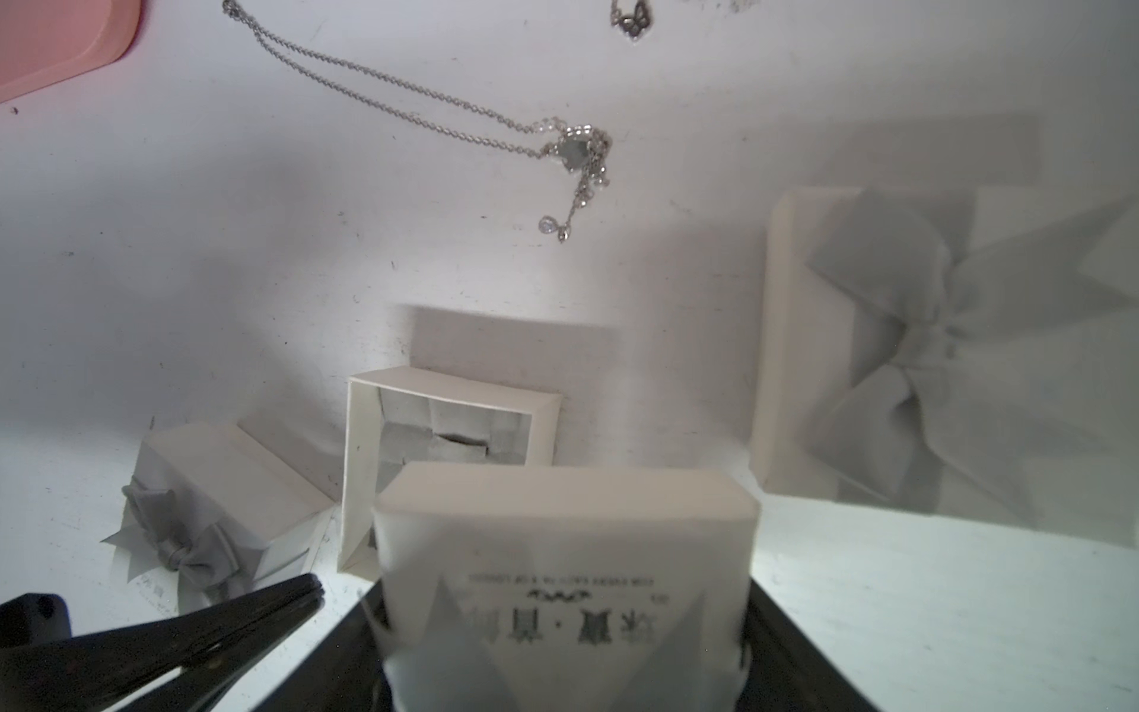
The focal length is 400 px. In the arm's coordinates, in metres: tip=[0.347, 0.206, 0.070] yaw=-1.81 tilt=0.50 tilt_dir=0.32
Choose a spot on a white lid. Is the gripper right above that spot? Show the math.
White lid: at (565, 512)
Where the gripper would land: (568, 580)
Error right in the picture: about 0.005 m
Error up in the picture: about 0.024 m
Picture right, in the arm's axes = (cos(yaw), sin(yaw)) = (cos(-1.81), sin(-1.81)) = (-0.237, -0.972)
Picture up, in the arm's axes = (-sin(yaw), cos(yaw)) = (0.972, -0.237)
Move = error right * picture right + error up * picture up = 0.005 * (-0.237, -0.972) + 0.024 * (0.972, -0.237) = (0.022, -0.011) m
Goal = tip + move = (0.347, 0.206) + (0.022, -0.011) = (0.369, 0.195) m
Length of the move = sqrt(0.022^2 + (-0.011)^2) = 0.025 m
Lined up (within 0.02 m)? 0.025 >= 0.02, so no
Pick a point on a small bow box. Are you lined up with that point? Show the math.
Small bow box: at (210, 492)
Where the gripper would land: (568, 580)
Error right in the picture: about -0.157 m
Error up in the picture: about -0.006 m (measured parallel to the ground, though from here the point appears above the landing spot)
Picture right, in the arm's axes = (cos(yaw), sin(yaw)) = (cos(-1.81), sin(-1.81)) = (-0.237, -0.972)
Picture up, in the arm's axes = (-sin(yaw), cos(yaw)) = (0.972, -0.237)
Move = error right * picture right + error up * picture up = -0.157 * (-0.237, -0.972) + (-0.006) * (0.972, -0.237) = (0.031, 0.154) m
Goal = tip + move = (0.347, 0.206) + (0.031, 0.154) = (0.378, 0.360) m
Length of the move = sqrt(0.031^2 + 0.154^2) = 0.157 m
Lined up (within 0.02 m)? 0.157 >= 0.02, so no
